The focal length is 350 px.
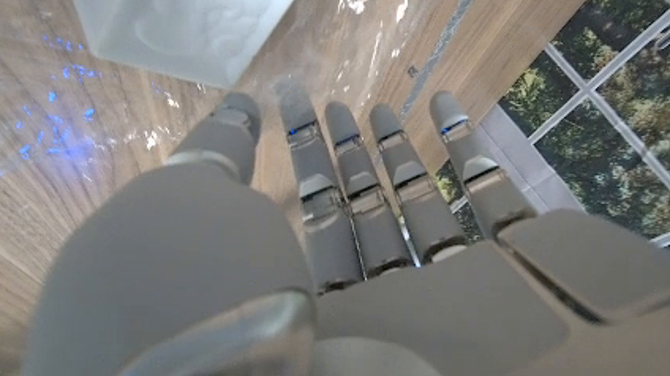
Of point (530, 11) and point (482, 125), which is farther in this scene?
point (482, 125)

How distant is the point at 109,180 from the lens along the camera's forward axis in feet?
0.774

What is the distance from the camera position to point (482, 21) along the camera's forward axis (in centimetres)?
33.7

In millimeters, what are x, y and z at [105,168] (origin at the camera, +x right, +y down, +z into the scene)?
(-144, -12, 224)

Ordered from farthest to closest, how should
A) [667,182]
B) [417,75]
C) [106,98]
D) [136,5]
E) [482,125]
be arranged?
[482,125], [667,182], [417,75], [106,98], [136,5]

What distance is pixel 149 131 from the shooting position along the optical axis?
22.0 cm

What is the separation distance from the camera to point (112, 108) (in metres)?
0.192

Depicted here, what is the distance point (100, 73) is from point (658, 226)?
60.8 centimetres

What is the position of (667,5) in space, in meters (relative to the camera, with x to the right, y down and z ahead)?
(0.366, -0.185, 0.375)

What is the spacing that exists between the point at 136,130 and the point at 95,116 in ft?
0.082

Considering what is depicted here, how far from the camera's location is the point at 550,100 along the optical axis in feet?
1.689

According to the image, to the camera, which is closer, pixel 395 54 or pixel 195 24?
pixel 195 24

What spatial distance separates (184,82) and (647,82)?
0.509 meters

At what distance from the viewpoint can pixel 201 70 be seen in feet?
0.434

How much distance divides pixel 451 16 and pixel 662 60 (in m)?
0.291

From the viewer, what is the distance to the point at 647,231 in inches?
18.20

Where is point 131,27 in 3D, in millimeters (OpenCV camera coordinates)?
(-61, -45, 107)

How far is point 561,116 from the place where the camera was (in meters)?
0.508

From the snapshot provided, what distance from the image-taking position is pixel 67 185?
0.219m

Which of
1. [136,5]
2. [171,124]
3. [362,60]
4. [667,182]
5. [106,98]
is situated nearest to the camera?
[136,5]

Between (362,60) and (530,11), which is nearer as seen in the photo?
(362,60)

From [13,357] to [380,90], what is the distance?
0.439m

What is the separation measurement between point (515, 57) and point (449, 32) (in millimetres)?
199
